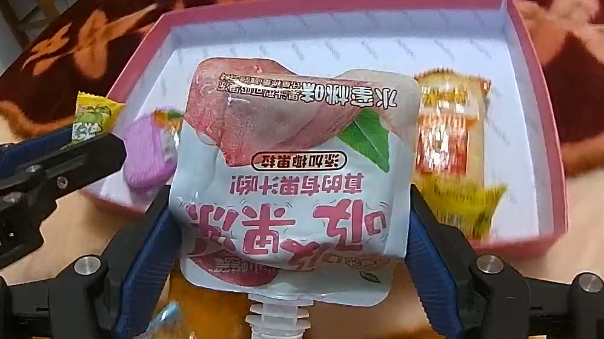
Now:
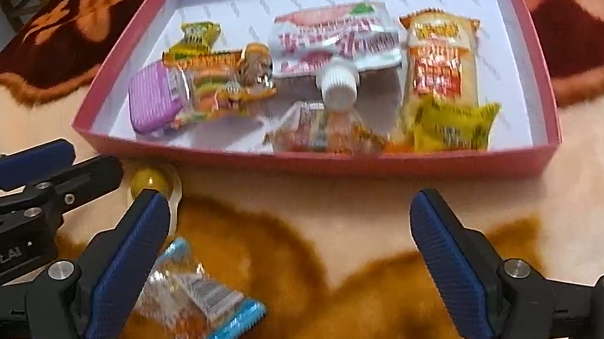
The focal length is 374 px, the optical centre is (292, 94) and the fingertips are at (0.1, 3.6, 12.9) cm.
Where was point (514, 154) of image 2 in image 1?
[517, 242]
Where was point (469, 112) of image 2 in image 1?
[473, 196]
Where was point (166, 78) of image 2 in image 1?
[159, 136]
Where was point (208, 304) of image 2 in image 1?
out of view
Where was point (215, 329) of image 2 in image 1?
out of view
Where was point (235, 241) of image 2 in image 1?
[227, 312]
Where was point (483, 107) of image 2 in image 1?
[488, 190]
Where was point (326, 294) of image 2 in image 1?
out of view
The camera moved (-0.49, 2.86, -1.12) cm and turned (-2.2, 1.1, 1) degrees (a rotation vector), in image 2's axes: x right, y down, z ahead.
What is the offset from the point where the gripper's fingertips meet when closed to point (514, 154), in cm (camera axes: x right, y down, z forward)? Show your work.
In image 1: (517, 242)
Lens distortion: too large to triangulate
Depth ≈ 13.9 cm
Right of the camera ≈ 9.6 cm
Down from the camera ≈ 2.6 cm
From the fingertips = (right, down, depth) − fingertips = (9.6, 2.6, 13.9) − (0.1, 3.6, 12.9) = (9.5, -1.0, 1.0) cm
Would the fingertips close on that exact spot? no
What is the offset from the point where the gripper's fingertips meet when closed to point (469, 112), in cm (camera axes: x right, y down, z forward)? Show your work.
In image 1: (473, 196)
Lens distortion: too large to triangulate
Depth ≈ 15.5 cm
Right of the camera ≈ 8.0 cm
Down from the camera ≈ 0.8 cm
From the fingertips = (right, down, depth) − fingertips = (8.0, 0.8, 15.5) − (0.1, 3.6, 12.9) = (7.9, -2.8, 2.6) cm
Would the fingertips close on that exact spot? no
